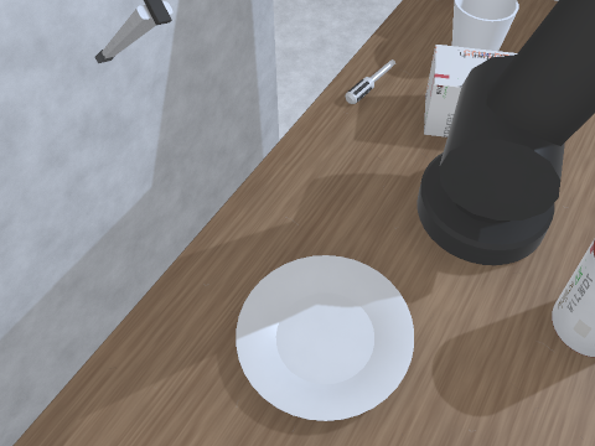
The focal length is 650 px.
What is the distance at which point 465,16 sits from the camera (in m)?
0.73

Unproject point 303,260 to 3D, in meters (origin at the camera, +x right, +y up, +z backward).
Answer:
(0.006, -0.035, -0.620)

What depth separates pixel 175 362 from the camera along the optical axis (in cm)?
58.0

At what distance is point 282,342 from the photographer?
0.58m

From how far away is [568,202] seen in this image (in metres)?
0.68

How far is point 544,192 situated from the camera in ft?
1.76

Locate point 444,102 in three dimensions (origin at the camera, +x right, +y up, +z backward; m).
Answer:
(0.160, 0.132, -0.688)

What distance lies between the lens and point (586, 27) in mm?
428

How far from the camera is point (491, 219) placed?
613mm

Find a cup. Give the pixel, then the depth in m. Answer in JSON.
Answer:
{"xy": [486, 8], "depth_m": 0.782}

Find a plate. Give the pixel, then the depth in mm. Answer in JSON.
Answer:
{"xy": [325, 337], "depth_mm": 586}

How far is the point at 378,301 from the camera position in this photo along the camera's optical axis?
598 mm
